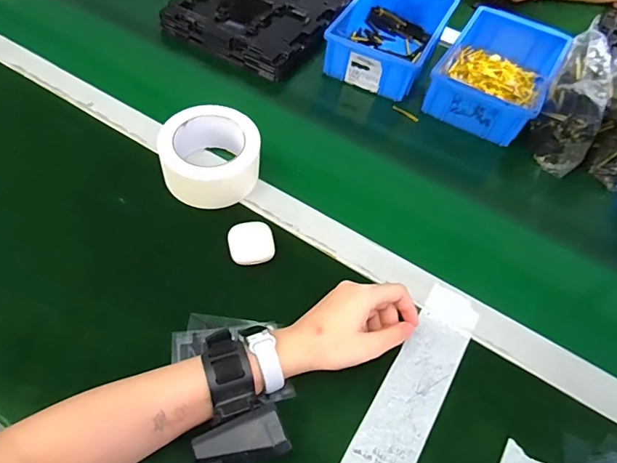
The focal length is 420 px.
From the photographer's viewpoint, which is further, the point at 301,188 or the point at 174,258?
the point at 301,188

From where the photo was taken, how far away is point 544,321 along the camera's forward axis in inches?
32.68

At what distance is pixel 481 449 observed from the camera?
37.3 centimetres

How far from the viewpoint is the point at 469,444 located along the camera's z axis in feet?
1.219

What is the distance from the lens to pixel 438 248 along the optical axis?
85.8 centimetres

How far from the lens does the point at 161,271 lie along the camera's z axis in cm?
49.6

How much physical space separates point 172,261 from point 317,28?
1.369ft

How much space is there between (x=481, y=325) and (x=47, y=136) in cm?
54.1

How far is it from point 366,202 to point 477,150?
0.300 metres

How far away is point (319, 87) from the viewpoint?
2.136ft

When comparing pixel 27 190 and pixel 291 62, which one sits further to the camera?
pixel 291 62

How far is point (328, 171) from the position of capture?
858 millimetres

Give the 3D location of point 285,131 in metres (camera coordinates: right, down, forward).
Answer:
(-0.048, -0.195, 0.826)

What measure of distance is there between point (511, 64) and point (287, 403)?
0.601m

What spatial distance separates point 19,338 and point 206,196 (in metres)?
0.240

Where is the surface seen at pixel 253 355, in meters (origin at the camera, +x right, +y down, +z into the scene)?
(-0.046, 0.100, 0.330)

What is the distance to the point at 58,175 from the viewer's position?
488 millimetres

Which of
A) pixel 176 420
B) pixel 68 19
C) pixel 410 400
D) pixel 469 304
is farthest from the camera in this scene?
pixel 68 19

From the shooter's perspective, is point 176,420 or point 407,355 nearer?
point 176,420

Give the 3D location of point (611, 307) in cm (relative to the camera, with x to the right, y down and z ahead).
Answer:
(50.5, 13.0, 76.3)

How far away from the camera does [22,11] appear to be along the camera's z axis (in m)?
0.960

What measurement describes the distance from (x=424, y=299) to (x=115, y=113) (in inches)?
18.07

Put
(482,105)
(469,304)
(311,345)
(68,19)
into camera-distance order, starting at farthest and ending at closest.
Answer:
(68,19) > (482,105) > (469,304) > (311,345)
